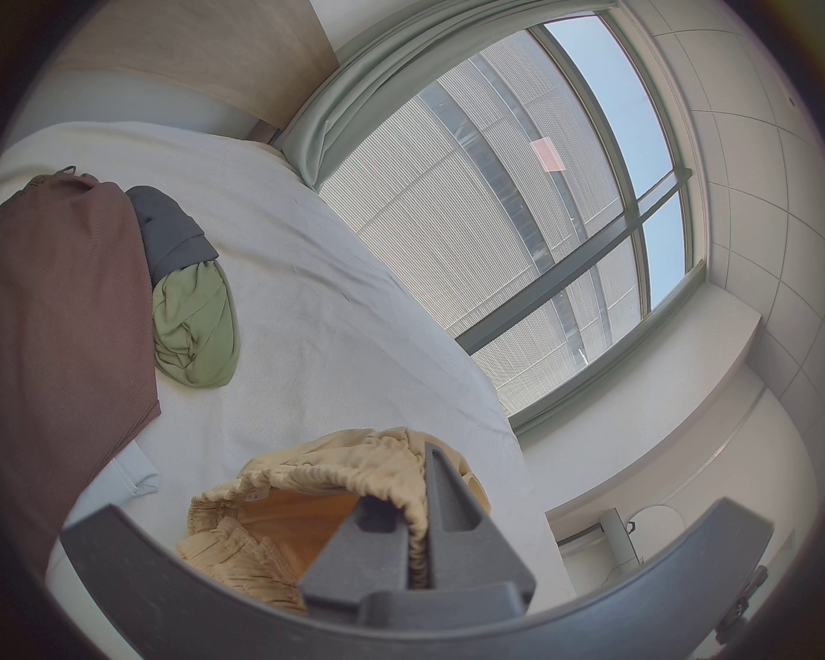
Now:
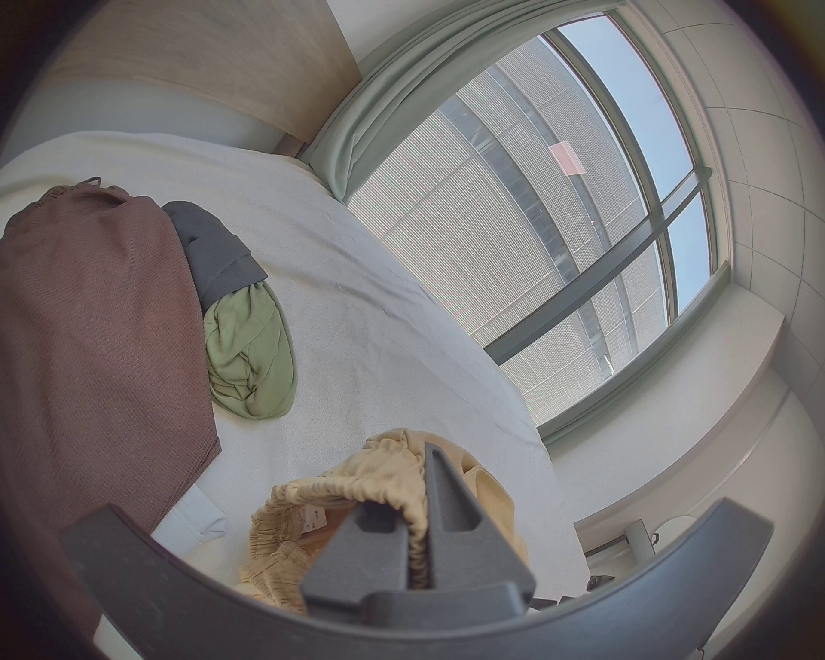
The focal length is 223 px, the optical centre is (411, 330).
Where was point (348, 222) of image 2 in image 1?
[316, 208]
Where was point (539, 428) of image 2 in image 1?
[510, 418]
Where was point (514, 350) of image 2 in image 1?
[486, 340]
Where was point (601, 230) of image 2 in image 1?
[580, 228]
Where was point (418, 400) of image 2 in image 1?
[371, 381]
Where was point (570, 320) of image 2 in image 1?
[545, 313]
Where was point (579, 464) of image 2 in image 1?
[551, 453]
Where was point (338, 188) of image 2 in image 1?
[309, 175]
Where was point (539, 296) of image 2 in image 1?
[510, 287]
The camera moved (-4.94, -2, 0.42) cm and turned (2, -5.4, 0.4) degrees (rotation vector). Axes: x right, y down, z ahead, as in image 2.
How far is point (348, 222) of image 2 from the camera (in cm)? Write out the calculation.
In image 1: (316, 208)
Lens distortion: too large to triangulate
Depth by eye ≈ 78.9 cm
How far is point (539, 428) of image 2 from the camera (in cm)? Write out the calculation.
In image 1: (510, 418)
Lens distortion: too large to triangulate
Depth by eye ≈ 168.3 cm
